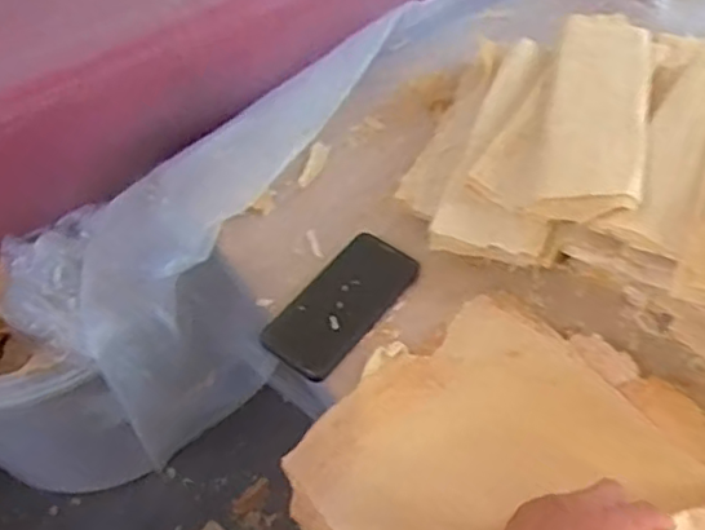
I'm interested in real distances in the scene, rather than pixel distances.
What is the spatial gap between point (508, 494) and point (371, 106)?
0.480 meters

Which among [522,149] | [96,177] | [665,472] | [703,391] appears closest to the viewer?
[665,472]

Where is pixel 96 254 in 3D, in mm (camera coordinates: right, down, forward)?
(-264, -11, 761)

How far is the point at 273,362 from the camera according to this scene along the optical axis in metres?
0.846

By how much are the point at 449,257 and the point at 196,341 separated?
11.47 inches

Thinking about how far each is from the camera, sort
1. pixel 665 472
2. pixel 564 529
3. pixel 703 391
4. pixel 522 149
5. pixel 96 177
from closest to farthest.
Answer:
pixel 564 529
pixel 665 472
pixel 703 391
pixel 522 149
pixel 96 177

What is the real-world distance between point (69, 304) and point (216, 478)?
0.504 m

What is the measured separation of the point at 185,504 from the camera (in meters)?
1.160

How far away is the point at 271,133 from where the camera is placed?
0.843 m

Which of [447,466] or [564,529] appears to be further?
[447,466]

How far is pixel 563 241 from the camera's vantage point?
0.708 m

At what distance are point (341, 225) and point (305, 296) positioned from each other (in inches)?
4.05

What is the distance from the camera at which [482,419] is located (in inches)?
25.21

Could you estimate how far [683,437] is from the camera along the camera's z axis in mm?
615

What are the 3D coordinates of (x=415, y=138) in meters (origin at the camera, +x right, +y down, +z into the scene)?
(0.070, -0.141, 0.844)

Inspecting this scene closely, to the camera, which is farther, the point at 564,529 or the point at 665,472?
the point at 665,472

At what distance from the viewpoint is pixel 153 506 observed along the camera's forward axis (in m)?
1.196

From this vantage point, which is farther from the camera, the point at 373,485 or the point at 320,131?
the point at 320,131

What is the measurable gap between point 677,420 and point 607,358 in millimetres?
77

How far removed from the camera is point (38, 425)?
37.23 inches

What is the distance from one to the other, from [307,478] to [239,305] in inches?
9.59

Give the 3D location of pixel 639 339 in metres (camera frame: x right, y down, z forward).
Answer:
(0.269, 0.070, 0.697)

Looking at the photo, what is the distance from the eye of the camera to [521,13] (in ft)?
3.285
